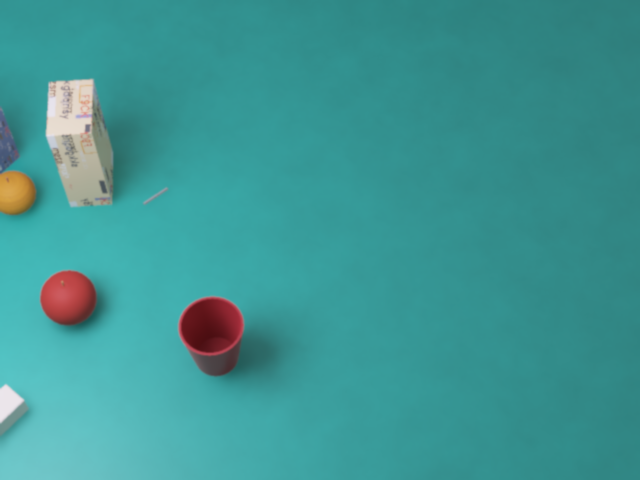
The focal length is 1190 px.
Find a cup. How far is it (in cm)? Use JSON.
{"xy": [212, 334], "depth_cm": 155.2}
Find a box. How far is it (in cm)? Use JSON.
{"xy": [80, 142], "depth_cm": 153.8}
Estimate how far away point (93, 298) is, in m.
1.55
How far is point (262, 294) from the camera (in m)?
1.60
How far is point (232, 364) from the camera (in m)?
1.52
